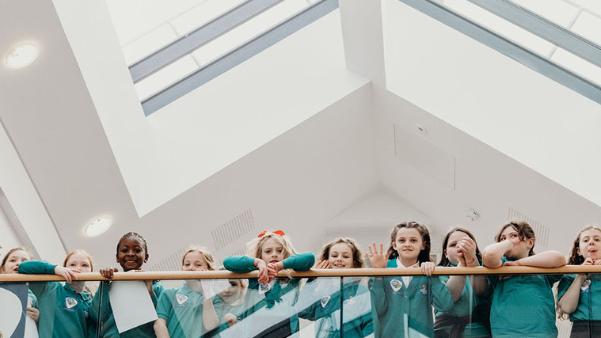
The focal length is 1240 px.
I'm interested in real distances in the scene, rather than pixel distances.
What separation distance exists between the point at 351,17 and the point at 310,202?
3263 millimetres

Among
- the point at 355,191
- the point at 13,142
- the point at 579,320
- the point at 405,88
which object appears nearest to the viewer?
the point at 579,320

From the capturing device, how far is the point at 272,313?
7.32 metres

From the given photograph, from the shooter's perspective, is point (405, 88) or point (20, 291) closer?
point (20, 291)

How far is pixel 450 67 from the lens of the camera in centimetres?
1335

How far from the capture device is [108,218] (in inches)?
514

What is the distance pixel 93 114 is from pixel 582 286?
5748mm

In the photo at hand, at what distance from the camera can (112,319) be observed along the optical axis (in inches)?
290

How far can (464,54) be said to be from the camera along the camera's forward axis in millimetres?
13261

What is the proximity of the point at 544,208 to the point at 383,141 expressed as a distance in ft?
7.60

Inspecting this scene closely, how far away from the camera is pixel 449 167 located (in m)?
14.2

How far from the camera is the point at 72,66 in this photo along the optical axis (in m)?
10.8

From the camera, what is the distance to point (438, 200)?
15.4m

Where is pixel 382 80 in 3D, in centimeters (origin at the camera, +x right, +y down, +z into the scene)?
(90, -97, 1354)

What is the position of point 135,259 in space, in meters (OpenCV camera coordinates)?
(-1.04, 0.57, 7.80)

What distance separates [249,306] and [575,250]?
6.51 feet

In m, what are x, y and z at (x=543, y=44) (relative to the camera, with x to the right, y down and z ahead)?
(2.46, -1.26, 12.46)

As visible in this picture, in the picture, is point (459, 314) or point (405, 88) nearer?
point (459, 314)

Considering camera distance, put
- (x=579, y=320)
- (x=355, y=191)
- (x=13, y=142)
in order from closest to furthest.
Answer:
(x=579, y=320), (x=13, y=142), (x=355, y=191)

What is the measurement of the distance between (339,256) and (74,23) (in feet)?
13.8

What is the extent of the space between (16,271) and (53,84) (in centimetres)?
335

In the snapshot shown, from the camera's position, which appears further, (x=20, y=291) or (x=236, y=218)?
(x=236, y=218)

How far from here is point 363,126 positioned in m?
14.5
